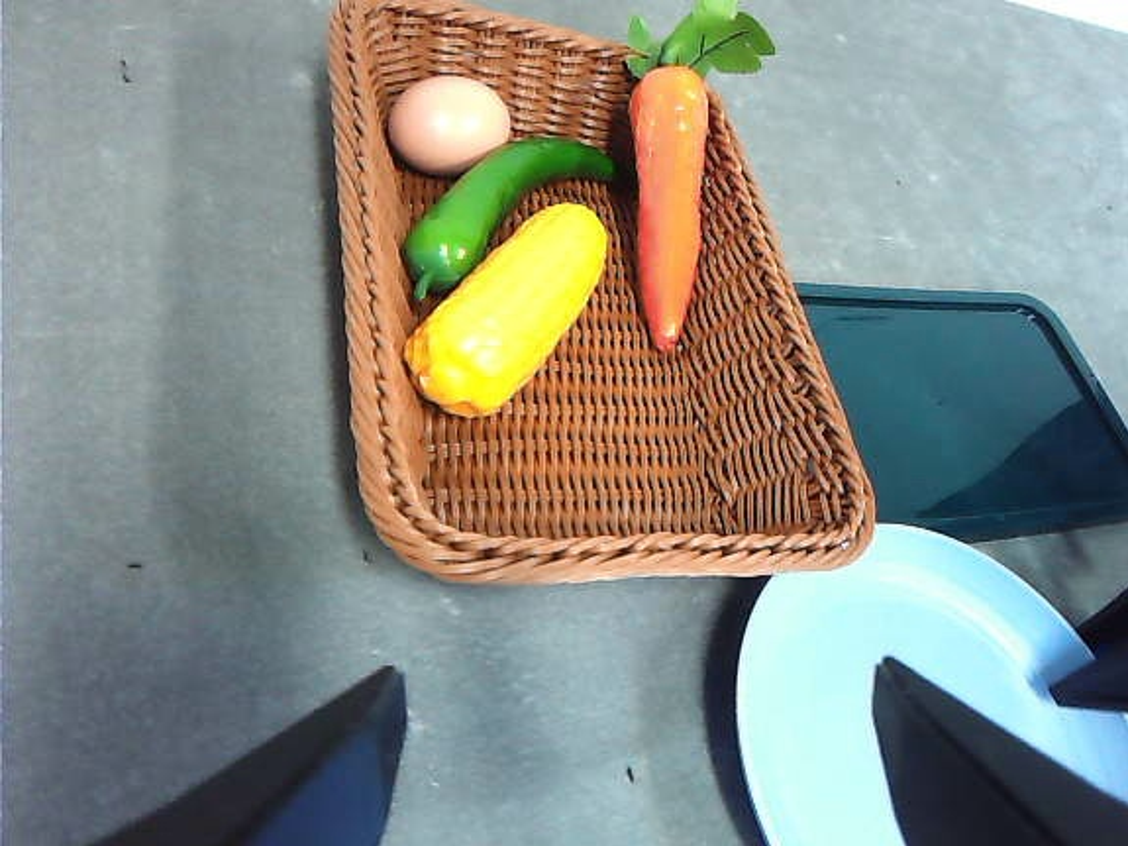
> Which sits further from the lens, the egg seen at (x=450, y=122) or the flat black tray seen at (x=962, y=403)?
I think the flat black tray.
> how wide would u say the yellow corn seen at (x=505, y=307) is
Around 4.3 cm, I'd say.
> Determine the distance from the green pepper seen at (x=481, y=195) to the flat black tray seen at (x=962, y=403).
Best guess: 29.0 cm.
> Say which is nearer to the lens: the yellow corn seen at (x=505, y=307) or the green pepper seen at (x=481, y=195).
The yellow corn sits closer.
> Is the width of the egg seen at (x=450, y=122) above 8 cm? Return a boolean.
False
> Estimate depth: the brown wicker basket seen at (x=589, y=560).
Its depth is about 28.9 cm.
